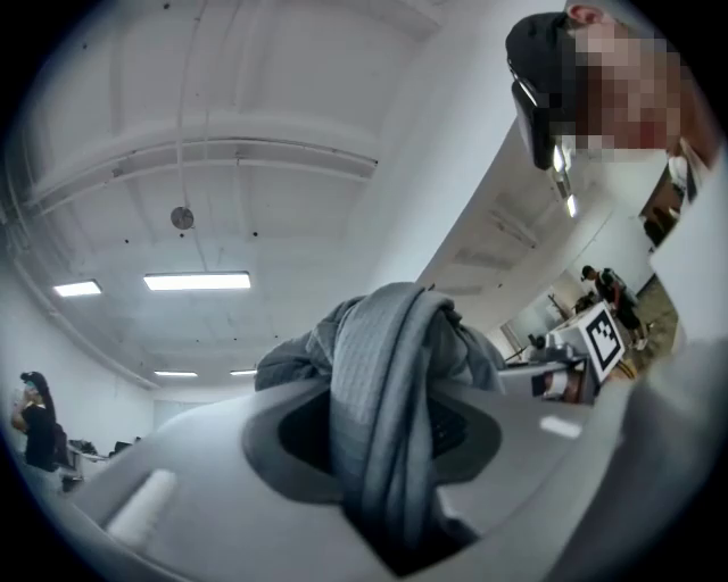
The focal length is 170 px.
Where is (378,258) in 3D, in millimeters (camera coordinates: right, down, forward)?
(100, -313, 1681)

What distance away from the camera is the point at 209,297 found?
235.6 centimetres

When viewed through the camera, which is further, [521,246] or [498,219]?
[521,246]

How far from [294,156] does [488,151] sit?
158.4 cm

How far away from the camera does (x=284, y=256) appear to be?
2.369m

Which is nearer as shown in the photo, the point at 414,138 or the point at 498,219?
the point at 414,138

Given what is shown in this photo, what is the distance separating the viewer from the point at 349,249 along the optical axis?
92.19 inches

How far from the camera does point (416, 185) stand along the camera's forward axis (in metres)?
1.111

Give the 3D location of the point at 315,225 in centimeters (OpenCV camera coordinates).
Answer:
(-70.0, -86.3, 215.9)

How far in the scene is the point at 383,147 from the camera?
4.715ft

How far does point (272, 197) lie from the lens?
167.6 centimetres

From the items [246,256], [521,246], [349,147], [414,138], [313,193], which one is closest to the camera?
[414,138]

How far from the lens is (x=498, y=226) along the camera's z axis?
2.962 metres

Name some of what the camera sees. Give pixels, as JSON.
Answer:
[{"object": "grey garment", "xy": [387, 398]}]

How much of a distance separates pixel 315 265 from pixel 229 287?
1.415m

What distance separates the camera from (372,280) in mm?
1814

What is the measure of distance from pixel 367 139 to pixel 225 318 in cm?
385.1

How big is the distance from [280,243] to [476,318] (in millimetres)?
7238
